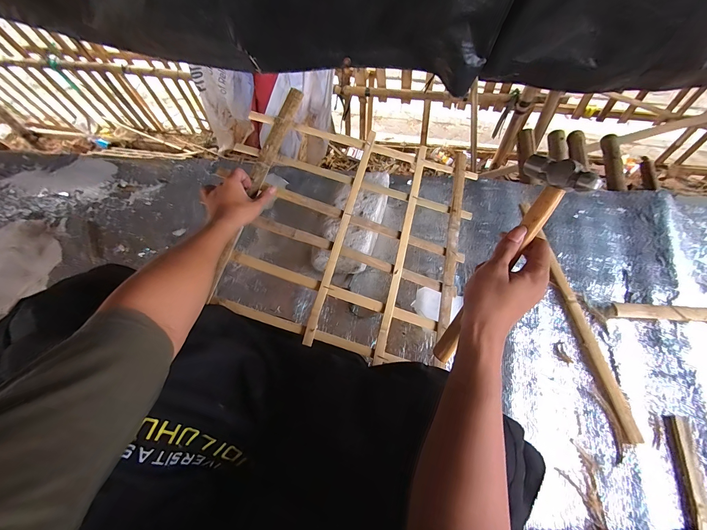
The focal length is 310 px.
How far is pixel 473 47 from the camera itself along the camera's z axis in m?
0.87

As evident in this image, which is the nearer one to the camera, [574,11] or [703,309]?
[703,309]

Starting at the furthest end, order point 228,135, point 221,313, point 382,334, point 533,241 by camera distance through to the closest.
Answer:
point 228,135, point 382,334, point 221,313, point 533,241

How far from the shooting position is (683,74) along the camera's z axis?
852 millimetres

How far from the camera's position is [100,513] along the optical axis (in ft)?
1.02

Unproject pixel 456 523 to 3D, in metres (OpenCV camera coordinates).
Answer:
(0.091, 0.230, 0.273)

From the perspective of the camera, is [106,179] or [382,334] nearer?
[382,334]

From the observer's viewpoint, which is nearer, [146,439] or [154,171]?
[146,439]

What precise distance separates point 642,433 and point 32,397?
2.607ft

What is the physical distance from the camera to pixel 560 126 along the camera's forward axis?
1.34 m

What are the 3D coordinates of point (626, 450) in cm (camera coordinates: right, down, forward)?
(45.6, 31.1, 51.3)

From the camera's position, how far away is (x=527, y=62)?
0.91 metres

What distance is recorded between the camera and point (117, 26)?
3.523ft

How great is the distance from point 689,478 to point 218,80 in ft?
5.34

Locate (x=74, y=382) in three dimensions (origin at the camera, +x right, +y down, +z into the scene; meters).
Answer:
(-0.197, 0.083, 0.217)

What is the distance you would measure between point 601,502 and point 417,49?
46.33 inches

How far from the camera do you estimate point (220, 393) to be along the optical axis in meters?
0.40

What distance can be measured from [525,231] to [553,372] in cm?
38.5

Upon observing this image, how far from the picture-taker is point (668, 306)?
0.61 m

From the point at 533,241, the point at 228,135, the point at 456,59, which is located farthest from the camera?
the point at 228,135

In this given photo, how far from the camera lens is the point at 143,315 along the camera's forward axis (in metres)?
0.30

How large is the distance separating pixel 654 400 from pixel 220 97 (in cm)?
161.3

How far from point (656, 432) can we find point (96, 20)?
188.2 centimetres
